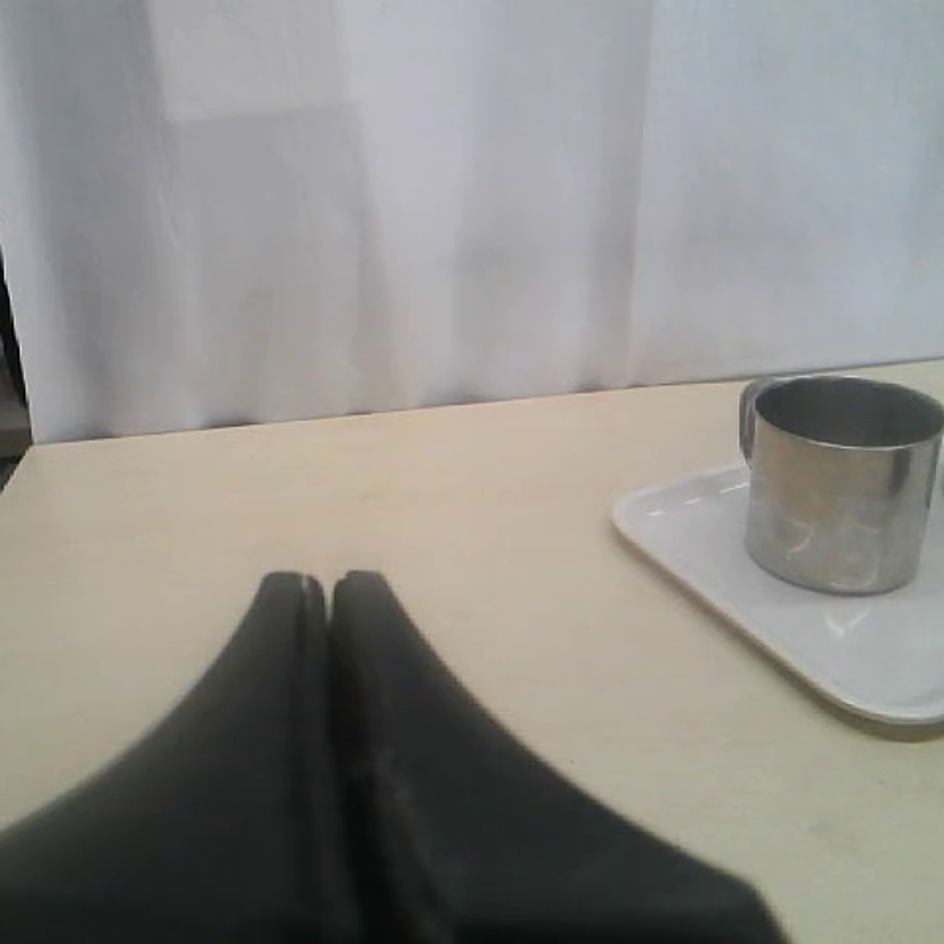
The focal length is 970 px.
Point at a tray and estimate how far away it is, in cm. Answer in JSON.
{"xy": [887, 657], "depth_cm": 41.3}
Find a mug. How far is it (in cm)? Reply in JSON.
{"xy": [840, 451], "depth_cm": 42.2}
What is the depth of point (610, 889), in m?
0.054
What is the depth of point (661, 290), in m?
0.645
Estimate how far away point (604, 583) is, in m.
0.483
